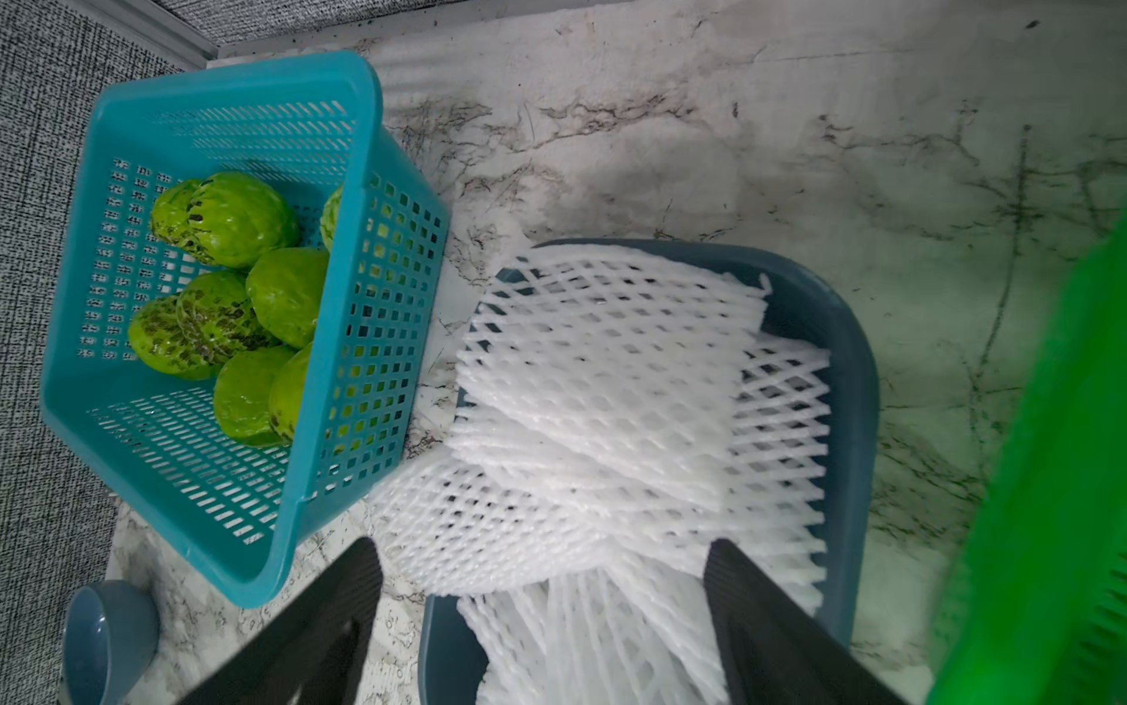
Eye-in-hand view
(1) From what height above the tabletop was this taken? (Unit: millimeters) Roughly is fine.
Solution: about 223 millimeters
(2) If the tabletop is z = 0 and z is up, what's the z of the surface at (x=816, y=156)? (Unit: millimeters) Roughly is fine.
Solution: about 0 millimeters
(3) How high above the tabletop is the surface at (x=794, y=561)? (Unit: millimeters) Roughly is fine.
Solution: about 70 millimeters
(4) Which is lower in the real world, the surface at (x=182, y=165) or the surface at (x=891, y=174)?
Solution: the surface at (x=891, y=174)
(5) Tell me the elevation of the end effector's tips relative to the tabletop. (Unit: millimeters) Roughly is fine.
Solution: about 133 millimeters
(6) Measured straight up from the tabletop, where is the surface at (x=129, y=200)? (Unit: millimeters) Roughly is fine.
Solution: about 77 millimeters
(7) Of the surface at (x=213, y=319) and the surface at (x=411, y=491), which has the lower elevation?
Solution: the surface at (x=213, y=319)
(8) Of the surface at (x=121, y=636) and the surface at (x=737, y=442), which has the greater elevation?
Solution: the surface at (x=737, y=442)
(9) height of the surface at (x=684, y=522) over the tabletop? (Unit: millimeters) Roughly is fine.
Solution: about 80 millimeters
